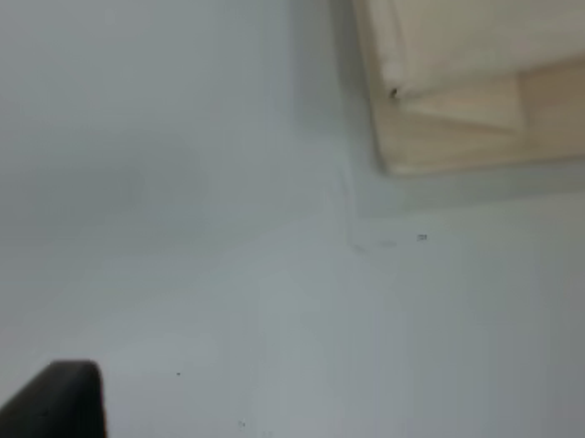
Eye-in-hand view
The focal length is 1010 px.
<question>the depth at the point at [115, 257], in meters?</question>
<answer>approx. 0.373 m</answer>
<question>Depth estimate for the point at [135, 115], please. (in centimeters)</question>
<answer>approx. 40.2 cm</answer>
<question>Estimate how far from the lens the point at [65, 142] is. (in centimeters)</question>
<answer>approx. 39.7 cm</answer>
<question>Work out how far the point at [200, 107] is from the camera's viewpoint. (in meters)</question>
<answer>approx. 0.403 m</answer>
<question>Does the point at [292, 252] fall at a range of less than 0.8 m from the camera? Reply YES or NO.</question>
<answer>YES</answer>
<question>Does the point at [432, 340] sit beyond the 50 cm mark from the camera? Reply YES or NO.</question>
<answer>NO</answer>
